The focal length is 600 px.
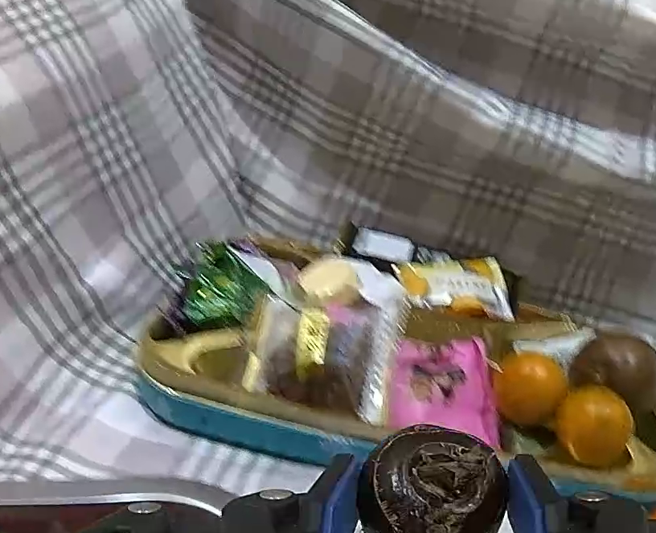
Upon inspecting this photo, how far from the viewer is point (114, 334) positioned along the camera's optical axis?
1.080ft

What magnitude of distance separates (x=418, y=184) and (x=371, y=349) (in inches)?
8.23

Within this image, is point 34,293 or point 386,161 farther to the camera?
point 386,161

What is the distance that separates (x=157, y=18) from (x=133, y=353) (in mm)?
235

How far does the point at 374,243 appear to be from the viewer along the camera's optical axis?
446mm

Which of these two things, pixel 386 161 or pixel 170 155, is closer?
pixel 170 155

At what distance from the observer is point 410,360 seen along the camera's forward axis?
0.986 feet

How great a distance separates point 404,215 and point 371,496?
347 mm

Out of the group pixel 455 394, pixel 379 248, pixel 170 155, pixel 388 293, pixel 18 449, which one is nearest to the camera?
pixel 18 449

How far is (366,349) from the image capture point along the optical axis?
28.4cm

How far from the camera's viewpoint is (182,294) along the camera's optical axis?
320 millimetres

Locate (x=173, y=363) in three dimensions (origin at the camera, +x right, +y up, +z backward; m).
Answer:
(-0.078, -0.046, -0.288)

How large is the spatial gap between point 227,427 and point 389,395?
0.080 meters

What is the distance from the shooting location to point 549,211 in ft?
1.475

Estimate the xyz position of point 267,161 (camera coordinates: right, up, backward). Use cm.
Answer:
(-4.8, 8.1, -46.0)

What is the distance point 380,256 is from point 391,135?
0.293ft

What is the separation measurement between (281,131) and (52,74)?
19.9 centimetres

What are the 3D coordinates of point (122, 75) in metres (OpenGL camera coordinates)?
(-0.136, 0.124, -0.361)

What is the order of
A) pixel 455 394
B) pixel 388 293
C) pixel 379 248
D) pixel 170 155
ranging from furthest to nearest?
pixel 379 248, pixel 170 155, pixel 388 293, pixel 455 394

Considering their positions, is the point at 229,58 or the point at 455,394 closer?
the point at 455,394

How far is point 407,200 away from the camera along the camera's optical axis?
1.517ft

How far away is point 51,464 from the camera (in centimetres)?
24.3

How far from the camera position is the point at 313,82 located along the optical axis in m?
0.430
